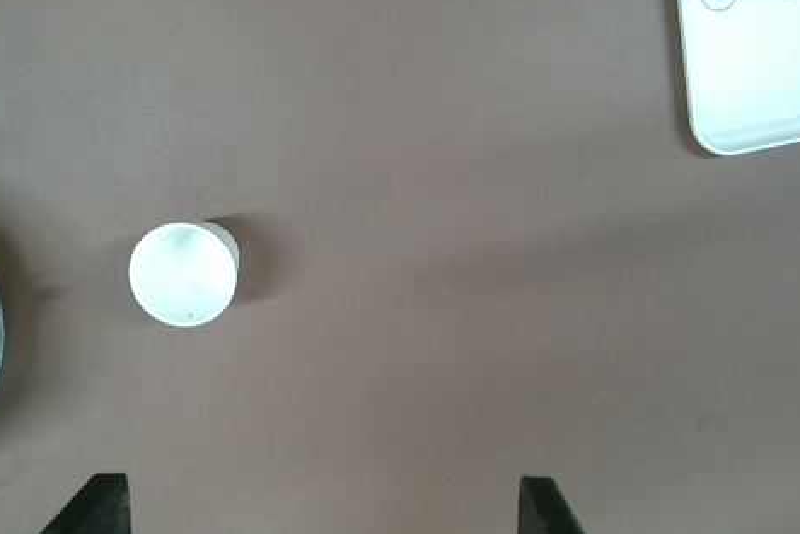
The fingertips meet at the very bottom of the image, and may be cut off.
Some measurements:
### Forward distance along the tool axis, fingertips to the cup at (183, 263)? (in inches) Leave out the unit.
12.5

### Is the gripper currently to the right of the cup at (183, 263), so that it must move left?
yes

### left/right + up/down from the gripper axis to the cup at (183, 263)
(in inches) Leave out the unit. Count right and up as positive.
[-4.8, 1.3]

